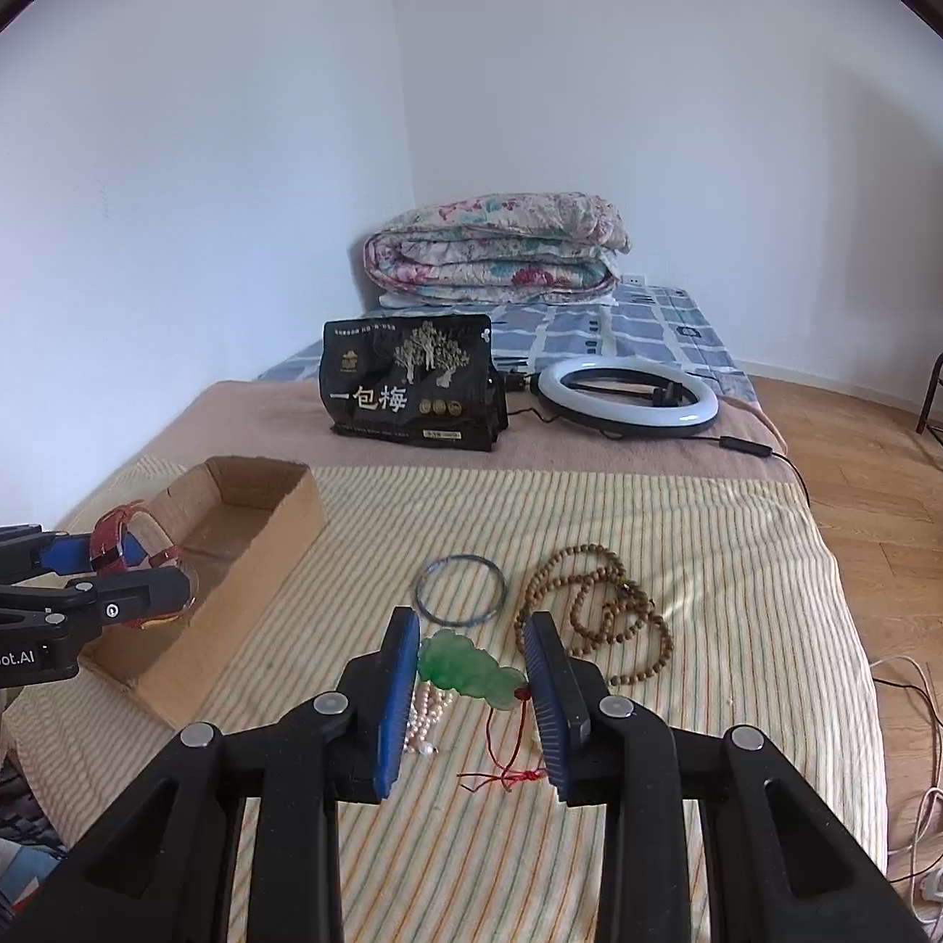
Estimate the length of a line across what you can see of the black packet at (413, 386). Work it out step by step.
Physical size ≈ 15.6 cm
Edges: (410, 444), (418, 314)
Apparent size = √((418 - 410)² + (444 - 314)²) = 130 px
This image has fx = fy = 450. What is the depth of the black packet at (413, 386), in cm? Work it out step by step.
Depth = focal length × physical size / apparent size = 450 × 15.6 / 130 = 54.0 cm
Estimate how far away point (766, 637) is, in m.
0.267
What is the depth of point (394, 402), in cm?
52.9
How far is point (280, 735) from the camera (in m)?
0.069
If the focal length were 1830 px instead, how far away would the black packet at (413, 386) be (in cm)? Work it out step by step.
Depth = focal length × physical size / apparent size = 1830 × 15.6 / 130 = 219.6 cm
